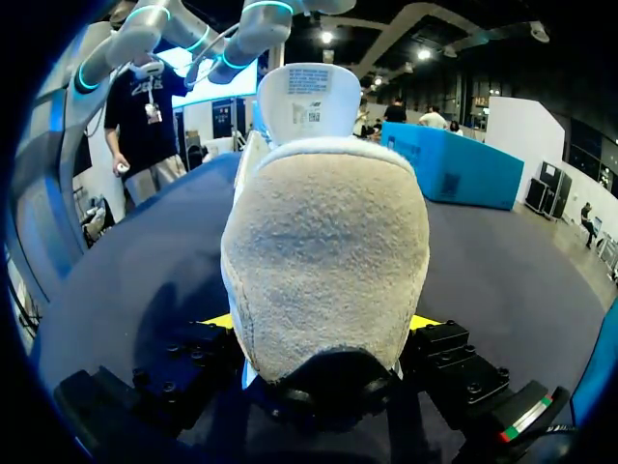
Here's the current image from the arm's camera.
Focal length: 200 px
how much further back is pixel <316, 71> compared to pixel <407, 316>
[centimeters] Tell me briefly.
Pixel <316, 71> sits 4.5 cm further back.
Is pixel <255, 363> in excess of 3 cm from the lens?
Yes
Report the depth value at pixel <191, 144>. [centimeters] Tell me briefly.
It's 240.6 cm away.
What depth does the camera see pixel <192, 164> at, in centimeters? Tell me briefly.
Depth: 234.3 cm.
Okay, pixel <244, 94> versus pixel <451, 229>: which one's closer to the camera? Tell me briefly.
That's pixel <451, 229>.
